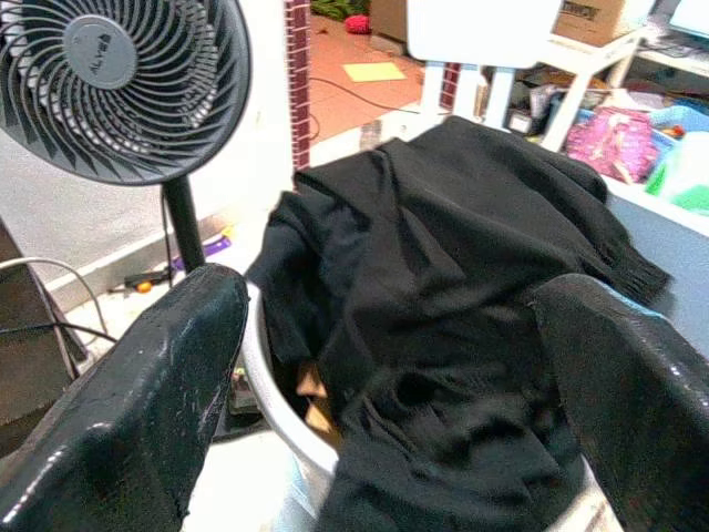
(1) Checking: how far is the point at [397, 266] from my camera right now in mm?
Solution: 355 mm.
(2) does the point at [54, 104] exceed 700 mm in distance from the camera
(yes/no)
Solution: No.
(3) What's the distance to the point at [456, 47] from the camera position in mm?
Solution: 1135 mm.
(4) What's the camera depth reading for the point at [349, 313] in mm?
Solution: 355 mm.
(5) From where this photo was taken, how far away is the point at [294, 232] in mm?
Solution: 413 mm.
